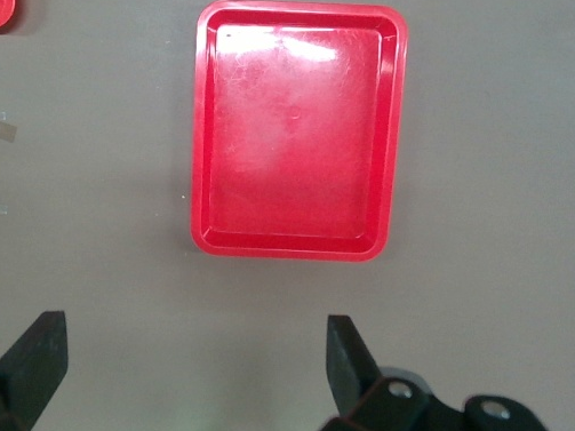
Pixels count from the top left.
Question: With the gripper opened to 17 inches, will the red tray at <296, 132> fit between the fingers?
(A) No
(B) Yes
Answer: B

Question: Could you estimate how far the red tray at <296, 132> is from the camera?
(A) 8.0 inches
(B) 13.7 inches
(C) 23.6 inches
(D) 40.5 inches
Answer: C

